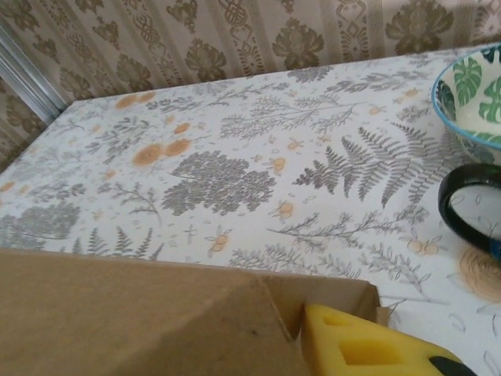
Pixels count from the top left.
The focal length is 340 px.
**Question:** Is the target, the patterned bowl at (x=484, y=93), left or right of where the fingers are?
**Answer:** right

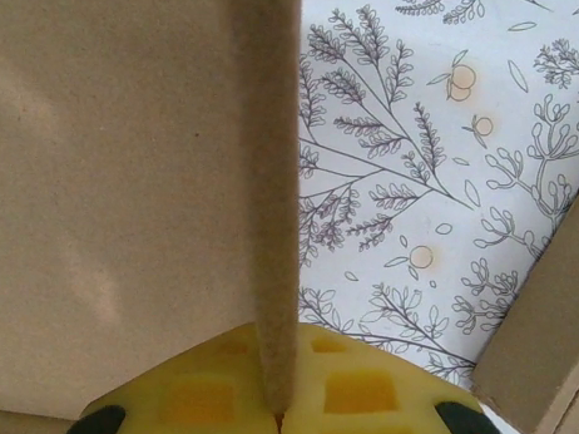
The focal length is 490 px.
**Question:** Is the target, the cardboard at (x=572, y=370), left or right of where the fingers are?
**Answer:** right

